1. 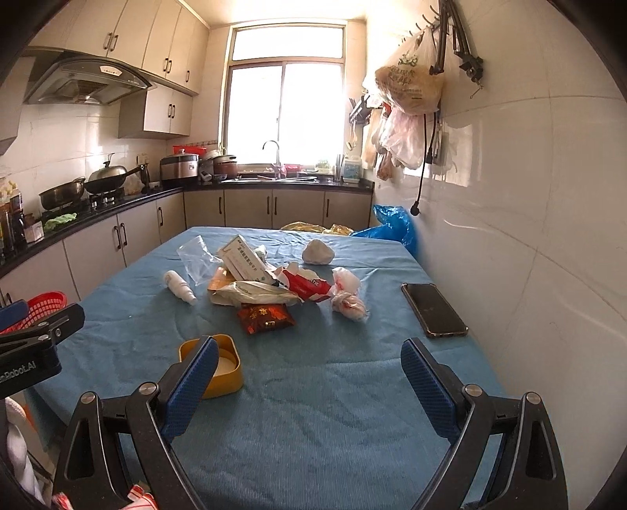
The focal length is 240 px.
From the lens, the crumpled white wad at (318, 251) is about 20.6 inches away.
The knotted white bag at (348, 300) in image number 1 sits 14.2 inches from the camera.
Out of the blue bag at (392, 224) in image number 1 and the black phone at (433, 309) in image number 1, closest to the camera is the black phone.
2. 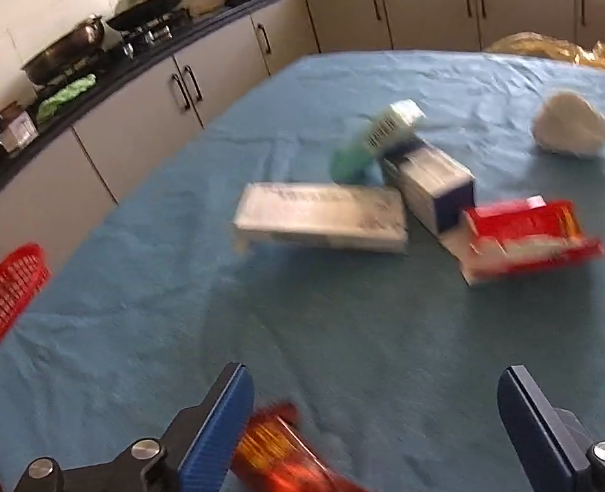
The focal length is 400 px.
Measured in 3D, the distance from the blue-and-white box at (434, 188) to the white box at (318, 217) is 3.1 inches.
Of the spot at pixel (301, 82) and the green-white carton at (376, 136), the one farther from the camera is the spot at pixel (301, 82).
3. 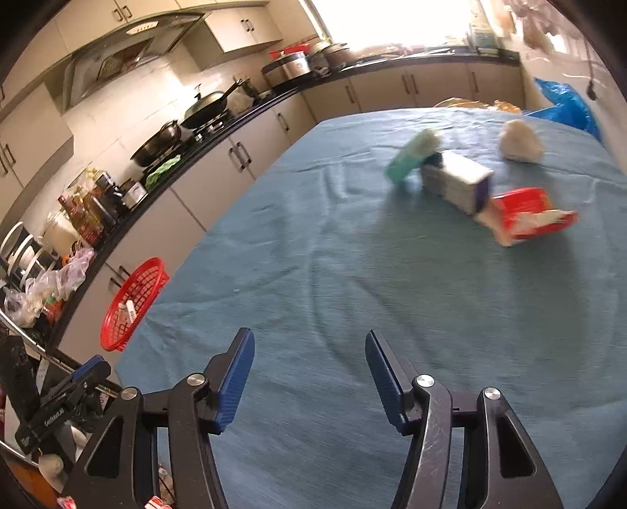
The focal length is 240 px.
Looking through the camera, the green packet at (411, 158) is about 7.9 inches away.
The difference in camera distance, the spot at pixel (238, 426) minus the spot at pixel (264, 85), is -52.9 inches.
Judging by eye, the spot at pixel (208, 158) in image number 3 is 36.5 inches from the camera.
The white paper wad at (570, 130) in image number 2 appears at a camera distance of 10.0 inches.
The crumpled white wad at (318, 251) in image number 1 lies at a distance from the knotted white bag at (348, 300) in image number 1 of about 7.5 inches.
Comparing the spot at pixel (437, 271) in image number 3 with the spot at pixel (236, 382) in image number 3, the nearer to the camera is the spot at pixel (236, 382) in image number 3.
